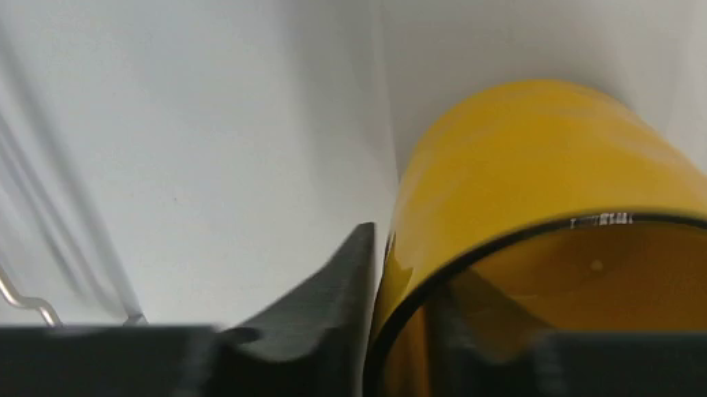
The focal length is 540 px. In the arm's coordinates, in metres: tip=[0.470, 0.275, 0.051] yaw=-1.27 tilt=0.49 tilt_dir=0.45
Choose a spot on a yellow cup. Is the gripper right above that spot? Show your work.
Yellow cup: pixel (546, 156)
Where the gripper would land: (404, 193)
Offset right in the picture ≈ 0.035 m
Offset up in the picture ≈ 0.034 m
Picture right, in the arm's axes = (cos(yaw), sin(yaw)) = (cos(-1.27), sin(-1.27)) = (0.296, -0.955)
Picture up, in the arm's axes = (-sin(yaw), cos(yaw)) = (0.955, 0.296)
Move = offset right * picture right + offset up * picture up = 0.035 * (0.296, -0.955) + 0.034 * (0.955, 0.296) = (0.043, -0.023) m
Target = tip + move = (0.470, 0.275) + (0.043, -0.023) = (0.513, 0.252) m
Length of the move = sqrt(0.043^2 + (-0.023)^2) = 0.049 m
Lined up (within 0.02 m)? 0.049 >= 0.02, so no
